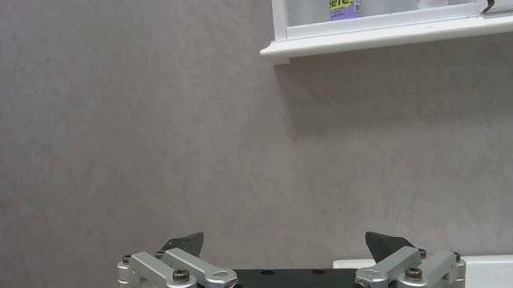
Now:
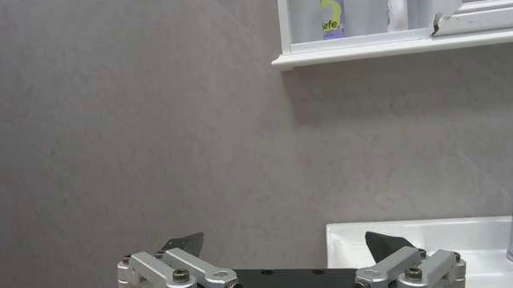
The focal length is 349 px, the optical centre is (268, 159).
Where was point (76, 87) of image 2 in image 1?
[20, 85]
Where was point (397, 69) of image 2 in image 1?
[427, 62]
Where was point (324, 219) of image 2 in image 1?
[330, 254]
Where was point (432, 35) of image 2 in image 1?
[484, 12]
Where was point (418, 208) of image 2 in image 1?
[452, 241]
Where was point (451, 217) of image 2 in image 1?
[495, 254]
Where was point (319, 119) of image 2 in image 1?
[323, 127]
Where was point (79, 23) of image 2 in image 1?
[21, 4]
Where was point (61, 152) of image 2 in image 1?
[4, 166]
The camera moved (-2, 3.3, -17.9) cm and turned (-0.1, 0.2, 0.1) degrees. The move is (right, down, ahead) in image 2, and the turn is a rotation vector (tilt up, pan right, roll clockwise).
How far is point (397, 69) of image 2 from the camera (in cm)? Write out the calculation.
In image 1: (427, 62)
Lens distortion: small
Without the rotation = (427, 62) rotated by (0.1, -0.2, -0.1) degrees = (425, 61)
Disparity in x = 425 − 397 = 28 px
Pixels from centre = 425 − 268 = 157 px
Depth = (focal length × move right − pixels from centre × move ahead) ÷ disparity = (349 × (-2) − 157 × (-17.9)) ÷ 28 = (-698 − (-2810.3)) ÷ 28 = 2112.3 ÷ 28 = 75.4 cm
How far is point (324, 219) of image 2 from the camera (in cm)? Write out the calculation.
In image 1: (330, 254)
Lens distortion: small
Without the rotation = (330, 254) rotated by (0.1, -0.2, -0.1) degrees = (329, 253)
Disparity in y = 253 − 219 = 34 px
Pixels from centre = 253 − 159 = 94 px
Depth = (focal length × move down − pixels from centre × move ahead) ÷ disparity = (349 × 3.3 − 94 × (-17.9)) ÷ 34 = (1151.7 − (-1682.6)) ÷ 34 = 2834.3 ÷ 34 = 83.4 cm
